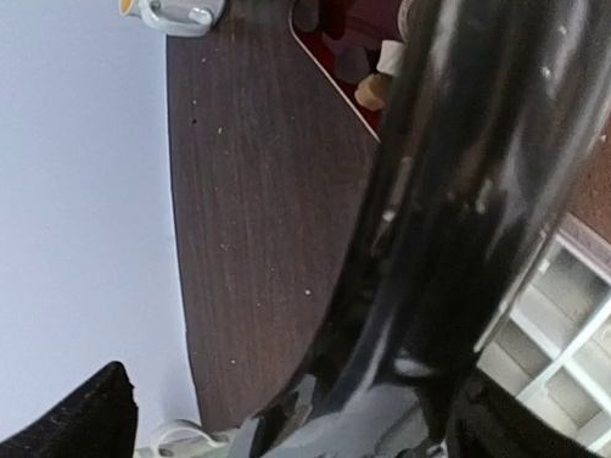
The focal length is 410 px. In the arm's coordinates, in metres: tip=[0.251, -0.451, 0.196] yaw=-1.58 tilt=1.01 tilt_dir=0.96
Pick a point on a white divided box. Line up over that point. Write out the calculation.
White divided box: pixel (576, 353)
Where the gripper would land: (525, 292)
Error right in the picture ≈ 0.037 m
Error up in the picture ≈ -0.023 m
Picture right, in the arm's axes = (cos(yaw), sin(yaw)) = (cos(-1.58), sin(-1.58)) = (-0.009, -1.000)
Picture up, in the arm's axes = (-sin(yaw), cos(yaw)) = (1.000, -0.009)
Move = error right × picture right + error up × picture up = 0.037 × (-0.009, -1.000) + (-0.023) × (1.000, -0.009) = (-0.023, -0.037) m
New position = tip + move = (0.251, -0.451) + (-0.023, -0.037) = (0.228, -0.488) m
Distance to move = √((-0.023)² + (-0.037)²) = 0.044 m
Lined up before the move (within 0.02 m)? 0.044 ≥ 0.02, so no
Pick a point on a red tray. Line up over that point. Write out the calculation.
Red tray: pixel (363, 12)
Where the gripper would land: (525, 292)
Error right in the picture ≈ -0.123 m
Error up in the picture ≈ 0.200 m
Picture right, in the arm's axes = (cos(yaw), sin(yaw)) = (cos(-1.58), sin(-1.58)) = (-0.009, -1.000)
Picture up, in the arm's axes = (-sin(yaw), cos(yaw)) = (1.000, -0.009)
Move = error right × picture right + error up × picture up = -0.123 × (-0.009, -1.000) + 0.200 × (1.000, -0.009) = (0.201, 0.121) m
New position = tip + move = (0.251, -0.451) + (0.201, 0.121) = (0.452, -0.330) m
Distance to move = √(0.201² + 0.121²) = 0.235 m
Lined up before the move (within 0.02 m)? 0.235 ≥ 0.02, so no
